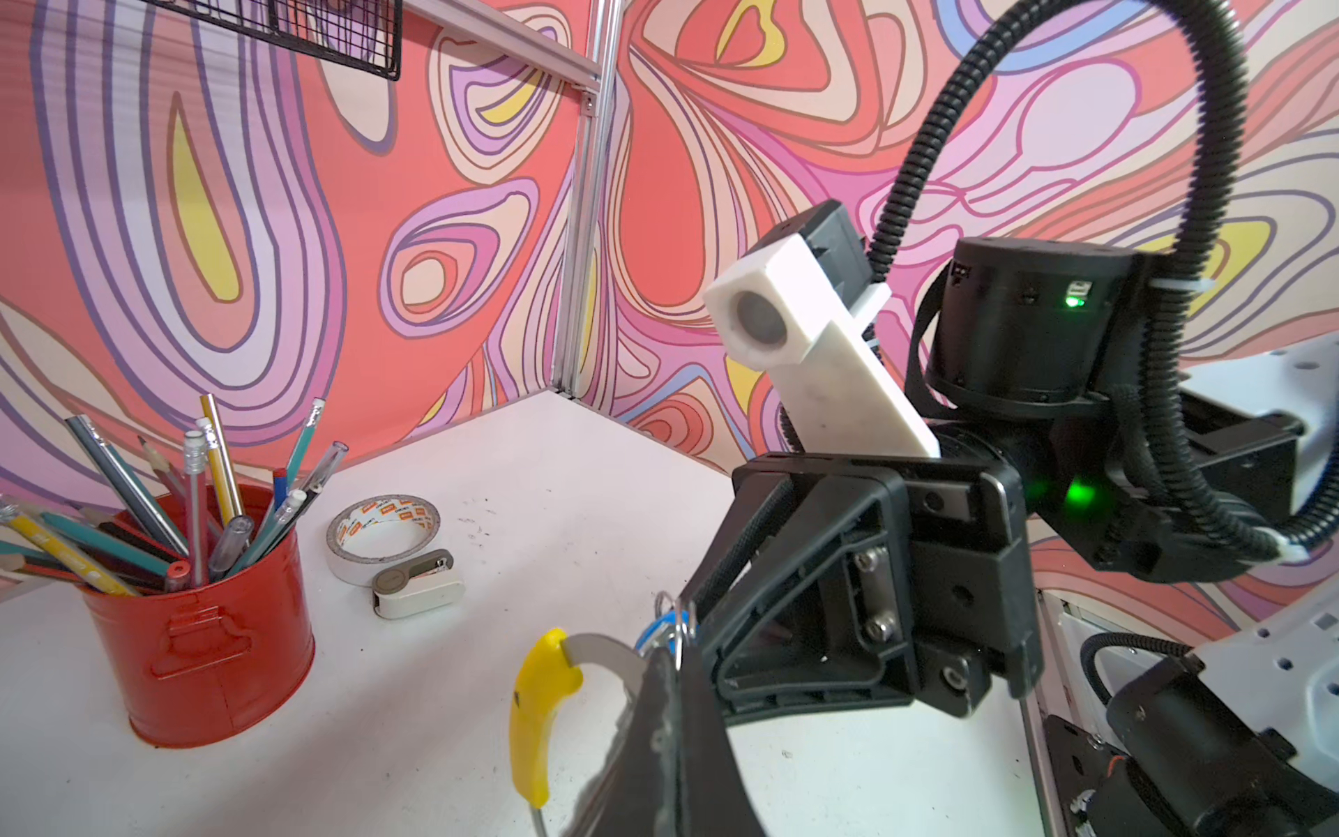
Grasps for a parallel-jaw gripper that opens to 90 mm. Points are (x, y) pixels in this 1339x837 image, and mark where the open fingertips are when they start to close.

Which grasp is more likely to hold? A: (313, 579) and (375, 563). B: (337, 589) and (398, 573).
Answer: A

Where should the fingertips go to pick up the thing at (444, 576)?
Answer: [[410, 543], [459, 530]]

